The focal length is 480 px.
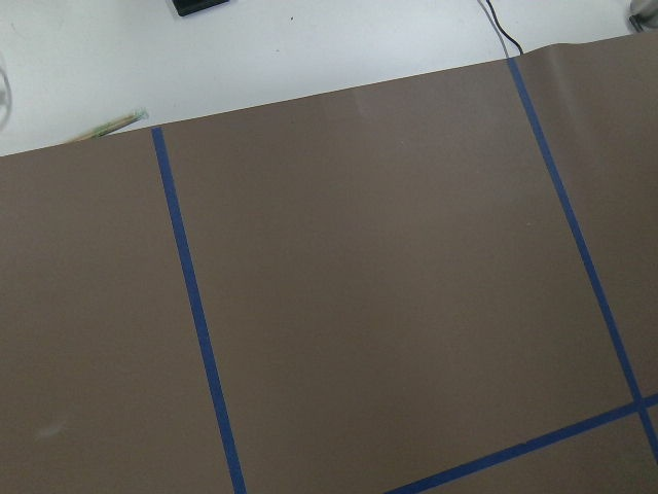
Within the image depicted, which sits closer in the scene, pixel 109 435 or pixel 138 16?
pixel 109 435

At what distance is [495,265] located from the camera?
1.633ft

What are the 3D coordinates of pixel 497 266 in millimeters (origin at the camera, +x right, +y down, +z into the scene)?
(175, 18, 498)

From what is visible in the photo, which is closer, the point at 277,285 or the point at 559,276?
the point at 277,285

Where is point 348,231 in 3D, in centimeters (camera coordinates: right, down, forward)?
(1.9, -1.8, 48.6)

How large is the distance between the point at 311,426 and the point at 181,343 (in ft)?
0.469

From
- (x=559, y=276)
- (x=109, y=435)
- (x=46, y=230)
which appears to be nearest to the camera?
(x=109, y=435)

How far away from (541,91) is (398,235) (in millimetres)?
248

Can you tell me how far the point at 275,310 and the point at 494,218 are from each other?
0.821 feet

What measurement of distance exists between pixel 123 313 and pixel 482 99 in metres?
0.439

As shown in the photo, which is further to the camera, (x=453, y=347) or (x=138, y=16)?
(x=138, y=16)

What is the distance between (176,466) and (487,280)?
347 millimetres

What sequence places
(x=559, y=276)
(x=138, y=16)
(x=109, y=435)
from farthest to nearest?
(x=138, y=16) > (x=559, y=276) > (x=109, y=435)

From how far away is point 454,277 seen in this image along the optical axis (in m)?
0.489

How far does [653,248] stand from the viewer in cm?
52.5

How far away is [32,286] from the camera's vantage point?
0.437 metres

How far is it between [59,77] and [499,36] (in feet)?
1.944

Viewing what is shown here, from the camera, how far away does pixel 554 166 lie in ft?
1.742

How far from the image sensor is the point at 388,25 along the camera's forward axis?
0.665 meters

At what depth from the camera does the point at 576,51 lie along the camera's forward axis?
56.7cm

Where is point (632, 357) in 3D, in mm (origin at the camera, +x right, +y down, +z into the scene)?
(317, 113, 496)

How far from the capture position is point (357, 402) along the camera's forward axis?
452 mm

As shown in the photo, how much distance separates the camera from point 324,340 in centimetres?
46.0
